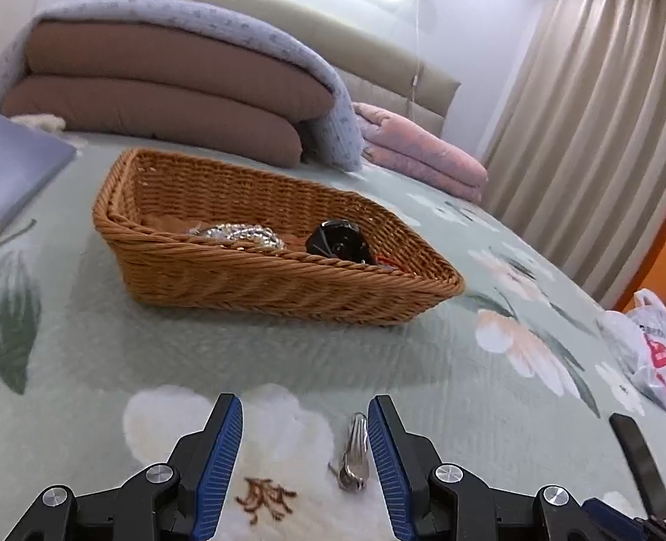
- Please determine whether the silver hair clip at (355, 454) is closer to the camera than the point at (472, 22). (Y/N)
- Y
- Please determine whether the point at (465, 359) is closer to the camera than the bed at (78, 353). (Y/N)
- N
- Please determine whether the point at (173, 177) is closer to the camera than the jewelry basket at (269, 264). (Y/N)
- N
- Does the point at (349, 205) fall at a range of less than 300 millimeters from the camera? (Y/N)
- N
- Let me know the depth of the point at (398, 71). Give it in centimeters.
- around 177.2 centimeters
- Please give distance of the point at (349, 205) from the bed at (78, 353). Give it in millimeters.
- around 321 millimeters
